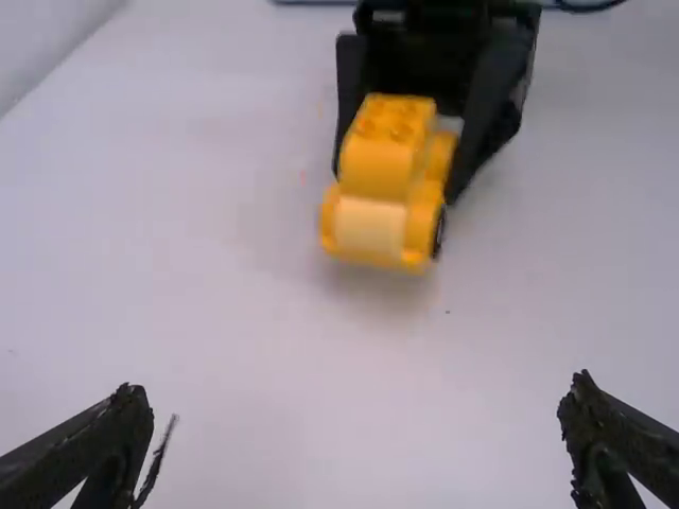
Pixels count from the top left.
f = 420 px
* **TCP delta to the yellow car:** right 1.5 centimeters / up 1.0 centimeters / forward 10.5 centimeters
